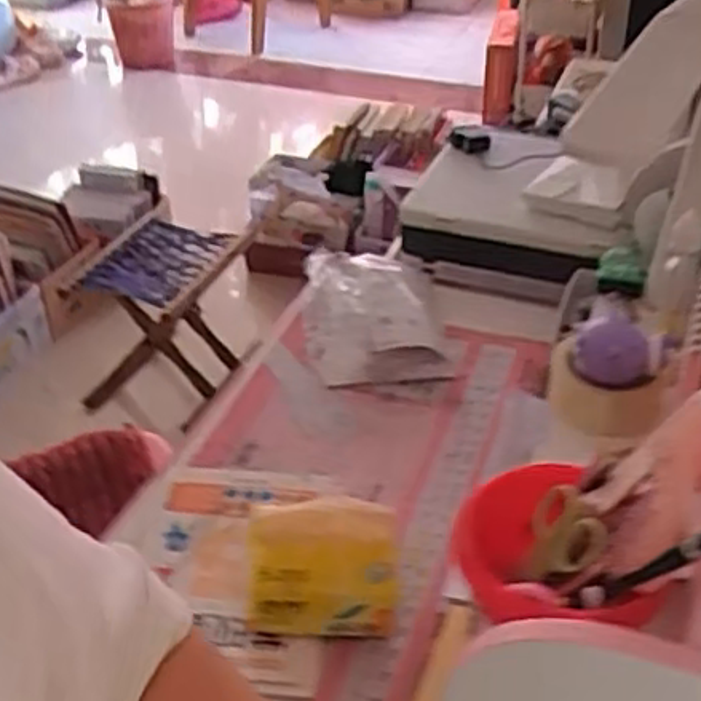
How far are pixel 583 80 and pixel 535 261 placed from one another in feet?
3.29

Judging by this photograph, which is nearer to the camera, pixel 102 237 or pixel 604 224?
pixel 604 224

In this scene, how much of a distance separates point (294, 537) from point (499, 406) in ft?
1.16

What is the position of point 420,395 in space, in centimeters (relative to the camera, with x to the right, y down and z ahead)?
(8.0, 5.0, 112.1)

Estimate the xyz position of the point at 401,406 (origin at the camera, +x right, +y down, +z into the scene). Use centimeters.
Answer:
(5.8, 6.3, 112.1)

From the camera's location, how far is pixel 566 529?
0.65m

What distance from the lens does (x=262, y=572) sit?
0.81 m

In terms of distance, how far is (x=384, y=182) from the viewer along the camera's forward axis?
241.8 cm

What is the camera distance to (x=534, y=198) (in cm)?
127.3

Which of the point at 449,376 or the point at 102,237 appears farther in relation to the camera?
the point at 102,237

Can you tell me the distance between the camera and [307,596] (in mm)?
812

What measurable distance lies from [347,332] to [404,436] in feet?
0.45

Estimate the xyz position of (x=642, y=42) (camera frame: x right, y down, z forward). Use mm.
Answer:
(324, -342, 1083)

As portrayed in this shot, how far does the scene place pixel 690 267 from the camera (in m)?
0.98

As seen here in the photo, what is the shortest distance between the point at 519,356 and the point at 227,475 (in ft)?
1.29

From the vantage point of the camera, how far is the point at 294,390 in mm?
1133

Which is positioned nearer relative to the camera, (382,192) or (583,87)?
(583,87)

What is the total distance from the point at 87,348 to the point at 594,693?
1495mm

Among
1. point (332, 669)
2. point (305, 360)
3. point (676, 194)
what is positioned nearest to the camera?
point (332, 669)

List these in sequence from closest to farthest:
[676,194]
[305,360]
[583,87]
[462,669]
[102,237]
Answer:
[462,669] → [676,194] → [305,360] → [583,87] → [102,237]

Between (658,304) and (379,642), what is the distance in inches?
18.08

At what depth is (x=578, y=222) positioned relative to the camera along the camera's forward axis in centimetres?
123.1

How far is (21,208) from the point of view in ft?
7.19
